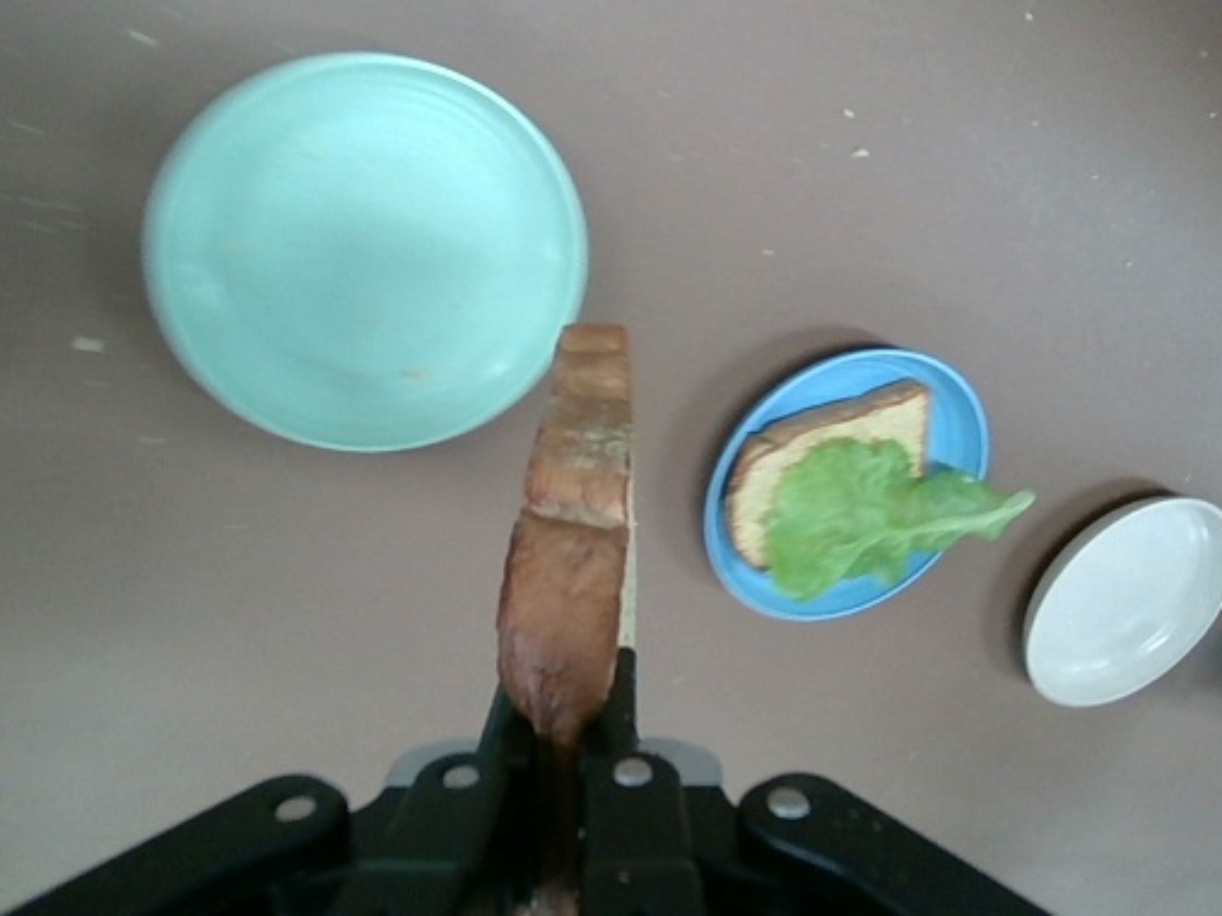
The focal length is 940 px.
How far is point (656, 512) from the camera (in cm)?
58.7
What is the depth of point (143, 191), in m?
0.423
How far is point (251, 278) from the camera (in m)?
0.445
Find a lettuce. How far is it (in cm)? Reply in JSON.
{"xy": [852, 512], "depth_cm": 58.1}
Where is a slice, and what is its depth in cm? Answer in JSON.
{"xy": [895, 410], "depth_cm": 58.6}
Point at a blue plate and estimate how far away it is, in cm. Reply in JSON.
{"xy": [365, 235], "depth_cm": 45.5}
